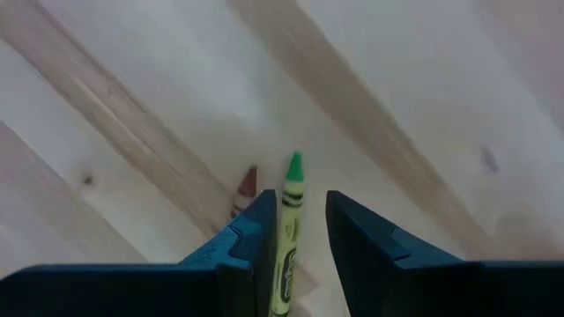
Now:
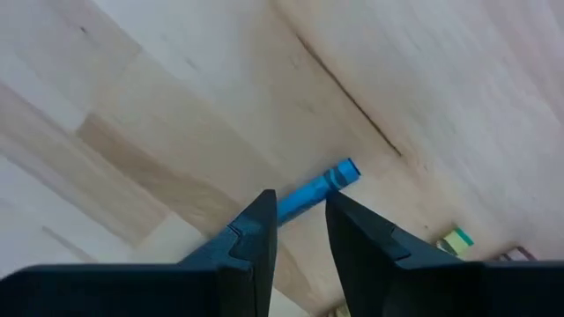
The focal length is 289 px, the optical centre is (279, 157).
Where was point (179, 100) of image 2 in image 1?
out of view
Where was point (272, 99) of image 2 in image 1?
out of view
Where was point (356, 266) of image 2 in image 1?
on the gripper
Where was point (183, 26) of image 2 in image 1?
out of view
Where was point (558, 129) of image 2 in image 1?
out of view
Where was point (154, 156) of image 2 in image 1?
out of view
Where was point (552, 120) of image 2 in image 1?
out of view
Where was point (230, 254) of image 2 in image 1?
on the gripper
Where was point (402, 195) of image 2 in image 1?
out of view
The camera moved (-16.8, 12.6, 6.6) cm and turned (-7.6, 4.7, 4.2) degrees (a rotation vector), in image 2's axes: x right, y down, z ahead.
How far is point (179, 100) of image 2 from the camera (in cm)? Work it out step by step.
Same point in image 1: out of view, so can't triangulate
Depth ≈ 11.2 cm
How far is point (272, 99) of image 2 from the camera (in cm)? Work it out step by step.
Same point in image 1: out of view, so can't triangulate
Depth ≈ 11.2 cm
